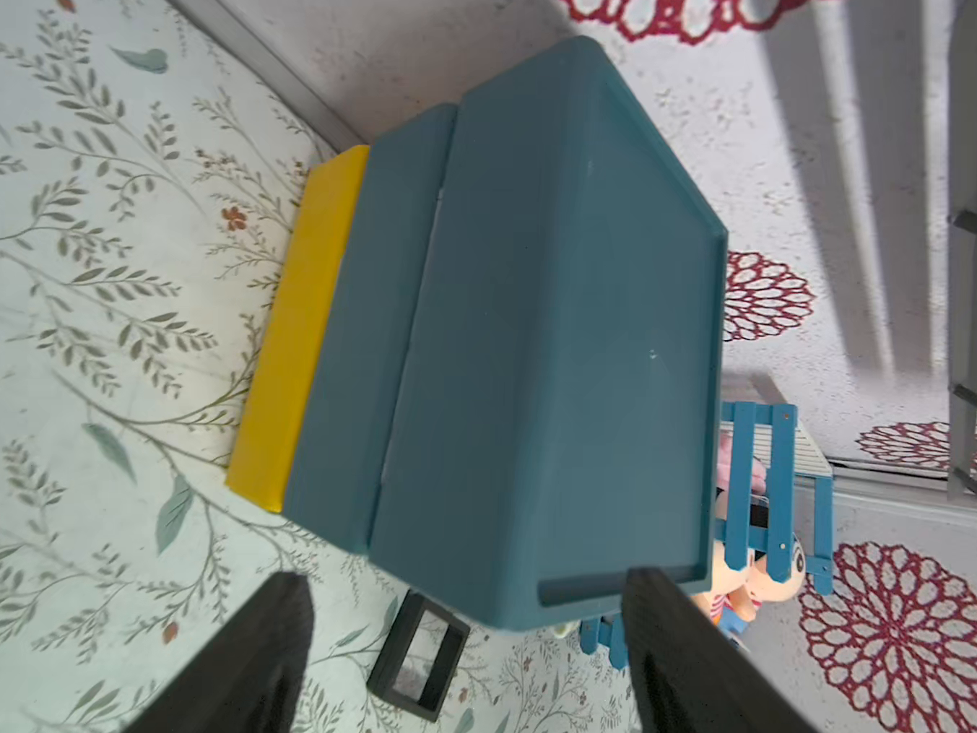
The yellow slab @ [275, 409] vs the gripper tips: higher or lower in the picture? higher
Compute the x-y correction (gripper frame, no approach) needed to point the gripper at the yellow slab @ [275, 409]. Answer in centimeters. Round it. left by 11 centimeters, then down by 7 centimeters
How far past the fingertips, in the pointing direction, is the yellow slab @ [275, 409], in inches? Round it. 6 inches
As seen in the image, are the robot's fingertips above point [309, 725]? yes
